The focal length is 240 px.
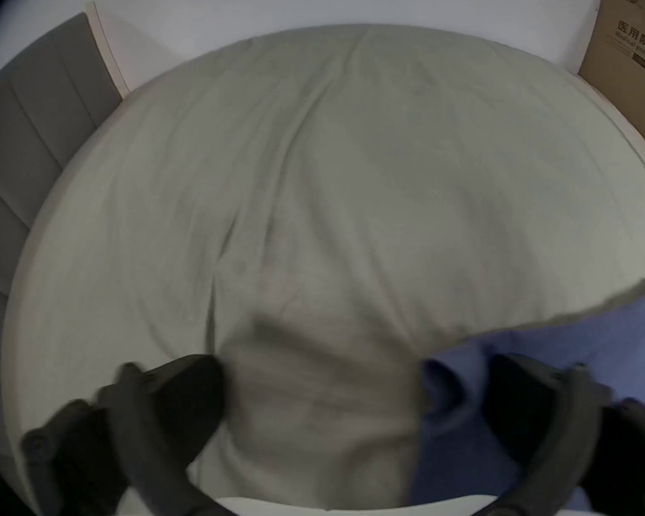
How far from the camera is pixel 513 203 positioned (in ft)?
0.318

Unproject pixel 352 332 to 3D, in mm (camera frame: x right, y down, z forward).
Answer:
(11, 28, 87)

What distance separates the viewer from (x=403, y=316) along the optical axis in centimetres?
8.5

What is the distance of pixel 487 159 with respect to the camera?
0.113 meters

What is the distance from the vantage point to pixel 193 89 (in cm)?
24.4

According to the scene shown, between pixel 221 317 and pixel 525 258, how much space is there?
139 millimetres

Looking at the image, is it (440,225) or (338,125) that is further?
(338,125)

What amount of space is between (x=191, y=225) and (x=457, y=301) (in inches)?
5.30

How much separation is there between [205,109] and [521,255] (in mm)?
280

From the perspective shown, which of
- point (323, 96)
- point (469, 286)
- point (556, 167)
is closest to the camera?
point (469, 286)

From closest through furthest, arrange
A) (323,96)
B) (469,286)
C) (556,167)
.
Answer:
(469,286) < (556,167) < (323,96)

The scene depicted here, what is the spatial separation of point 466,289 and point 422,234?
0.030 m

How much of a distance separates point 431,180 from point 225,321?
119 millimetres

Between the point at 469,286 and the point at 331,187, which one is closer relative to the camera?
the point at 469,286

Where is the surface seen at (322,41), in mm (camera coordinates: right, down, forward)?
(-13, -345, 278)

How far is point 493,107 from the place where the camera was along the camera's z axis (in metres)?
0.143

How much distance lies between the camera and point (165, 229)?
0.122 meters

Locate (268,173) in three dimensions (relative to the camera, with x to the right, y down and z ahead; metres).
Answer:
(-0.031, -0.047, 0.128)

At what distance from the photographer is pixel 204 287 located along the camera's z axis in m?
0.101

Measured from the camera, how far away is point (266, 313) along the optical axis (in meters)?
0.093

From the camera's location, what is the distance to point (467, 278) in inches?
3.35

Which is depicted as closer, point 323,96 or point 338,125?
point 338,125

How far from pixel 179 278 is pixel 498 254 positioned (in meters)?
0.150
